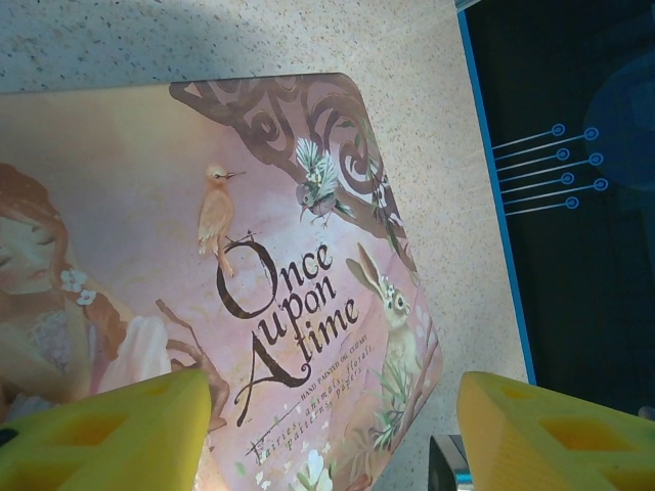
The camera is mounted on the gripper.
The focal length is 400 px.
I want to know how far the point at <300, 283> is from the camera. 15.8 centimeters
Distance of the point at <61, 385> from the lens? 9.5 centimeters
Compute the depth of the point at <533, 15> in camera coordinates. 59.1 centimeters
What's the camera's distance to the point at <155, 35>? 21.9 centimeters
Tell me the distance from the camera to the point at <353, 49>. 36.8 centimeters
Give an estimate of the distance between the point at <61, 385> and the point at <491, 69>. 71.4 centimeters
